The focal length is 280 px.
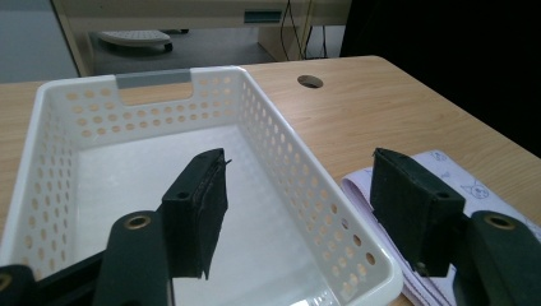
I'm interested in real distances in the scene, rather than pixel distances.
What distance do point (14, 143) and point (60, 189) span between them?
141 millimetres

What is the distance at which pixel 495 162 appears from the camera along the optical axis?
40.5cm

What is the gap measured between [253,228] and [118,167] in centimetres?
16.6

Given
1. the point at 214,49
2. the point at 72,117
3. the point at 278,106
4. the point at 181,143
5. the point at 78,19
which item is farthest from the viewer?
the point at 214,49

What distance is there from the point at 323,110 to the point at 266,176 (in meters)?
0.186

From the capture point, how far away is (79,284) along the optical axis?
6.1cm

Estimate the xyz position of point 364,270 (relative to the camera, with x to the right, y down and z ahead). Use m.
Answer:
(0.066, 0.083, 0.195)

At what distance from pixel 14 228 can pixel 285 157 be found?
203mm

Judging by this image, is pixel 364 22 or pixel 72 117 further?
pixel 364 22

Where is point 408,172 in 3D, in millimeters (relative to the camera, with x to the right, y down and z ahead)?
(41, 6, 82)

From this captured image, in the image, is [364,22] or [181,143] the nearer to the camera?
[181,143]

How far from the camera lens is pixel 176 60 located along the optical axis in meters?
1.683

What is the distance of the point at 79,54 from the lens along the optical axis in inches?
46.91

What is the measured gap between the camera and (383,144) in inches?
15.79

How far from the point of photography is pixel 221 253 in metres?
0.247

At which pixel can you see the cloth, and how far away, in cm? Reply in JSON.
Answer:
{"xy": [459, 177], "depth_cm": 33.0}

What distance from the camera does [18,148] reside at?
0.306 metres

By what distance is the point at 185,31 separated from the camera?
6.603ft
